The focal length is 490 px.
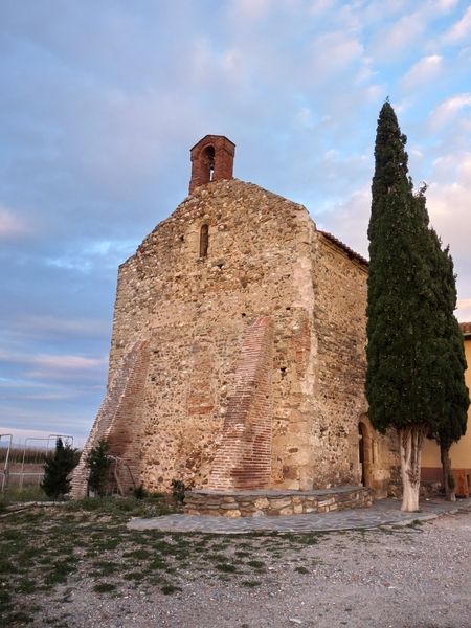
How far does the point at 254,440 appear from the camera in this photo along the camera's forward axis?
37.6ft

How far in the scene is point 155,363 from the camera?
1507 cm

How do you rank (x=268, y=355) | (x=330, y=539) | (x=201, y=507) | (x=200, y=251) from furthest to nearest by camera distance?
1. (x=200, y=251)
2. (x=268, y=355)
3. (x=201, y=507)
4. (x=330, y=539)

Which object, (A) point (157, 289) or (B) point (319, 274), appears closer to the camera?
(B) point (319, 274)

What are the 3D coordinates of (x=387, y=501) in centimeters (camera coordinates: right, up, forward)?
(430, -530, 1381)

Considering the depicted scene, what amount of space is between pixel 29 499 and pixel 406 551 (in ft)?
30.7

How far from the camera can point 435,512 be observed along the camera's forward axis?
11727mm

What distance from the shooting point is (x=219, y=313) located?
46.4ft

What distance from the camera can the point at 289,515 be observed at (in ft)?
33.1

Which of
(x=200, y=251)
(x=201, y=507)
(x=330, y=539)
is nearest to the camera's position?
(x=330, y=539)

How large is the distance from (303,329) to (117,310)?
7374 mm

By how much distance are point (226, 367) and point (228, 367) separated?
70mm

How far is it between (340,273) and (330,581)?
32.8 ft

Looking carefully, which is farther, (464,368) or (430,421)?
(464,368)

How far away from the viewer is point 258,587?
5.36 meters

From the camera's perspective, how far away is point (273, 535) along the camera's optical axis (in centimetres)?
795

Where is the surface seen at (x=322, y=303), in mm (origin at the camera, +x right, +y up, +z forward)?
(2372, 298, 13281)

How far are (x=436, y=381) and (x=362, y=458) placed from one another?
4383mm

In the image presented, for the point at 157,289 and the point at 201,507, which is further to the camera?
the point at 157,289

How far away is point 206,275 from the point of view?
14.8 m

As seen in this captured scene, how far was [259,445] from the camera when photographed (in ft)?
37.9

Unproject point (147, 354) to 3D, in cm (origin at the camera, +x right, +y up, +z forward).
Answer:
(-277, -126, 1530)

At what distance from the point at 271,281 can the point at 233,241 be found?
6.64 ft
